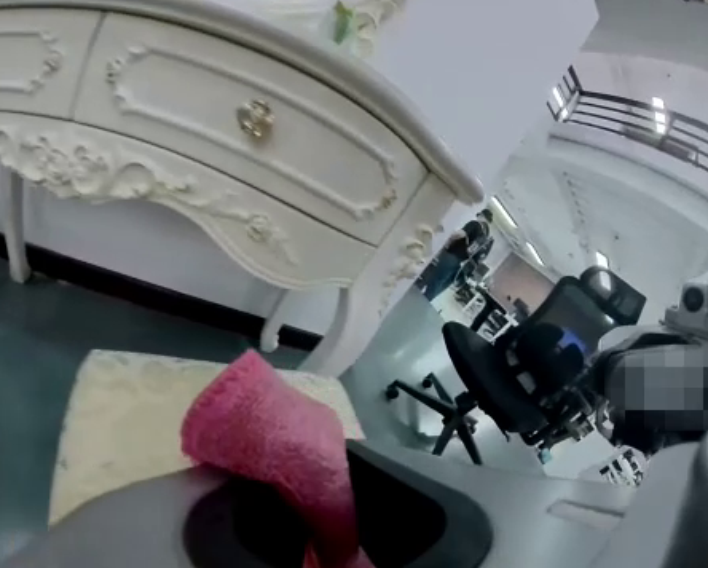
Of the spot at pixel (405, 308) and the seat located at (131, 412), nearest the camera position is the seat located at (131, 412).
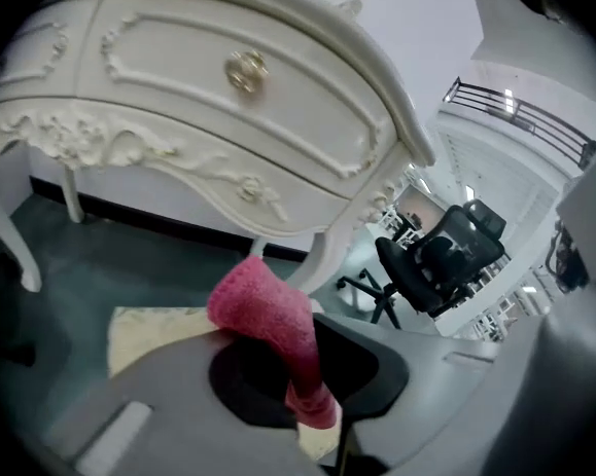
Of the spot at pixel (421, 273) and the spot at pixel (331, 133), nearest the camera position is the spot at pixel (331, 133).
